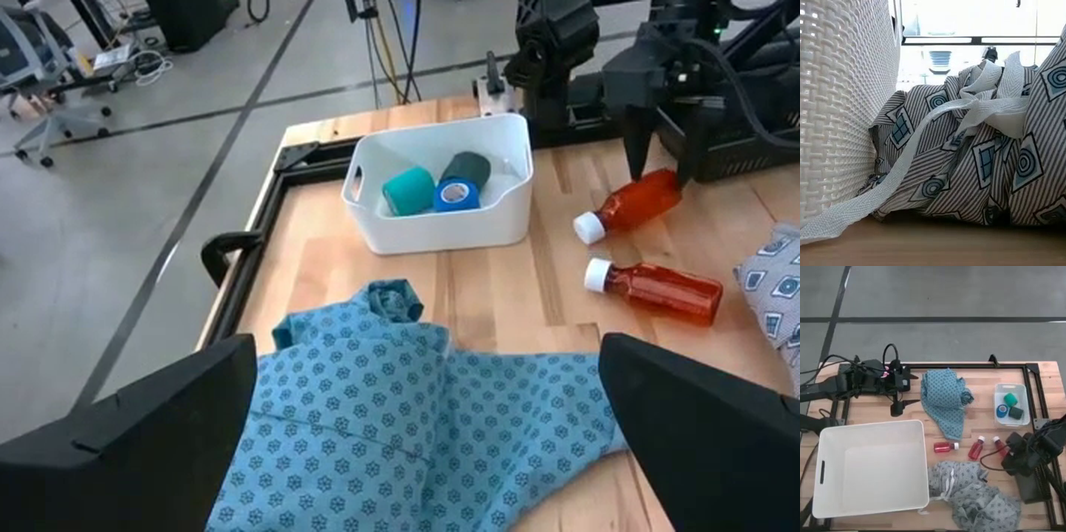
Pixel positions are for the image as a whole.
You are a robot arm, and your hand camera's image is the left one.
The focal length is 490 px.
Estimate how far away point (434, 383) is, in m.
0.360
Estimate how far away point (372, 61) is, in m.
2.977
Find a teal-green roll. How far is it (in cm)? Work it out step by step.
Location: (407, 193)
Opposite edges: (387, 205), (435, 181)
Size in pixels = sqrt((435 - 387)^2 + (205 - 181)^2) = 54 px
True size: about 6.0 cm
Distance = focal length * true size / size in pixels = 490 * 6.0 / 54 = 54.4 cm
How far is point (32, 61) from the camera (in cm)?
283.2
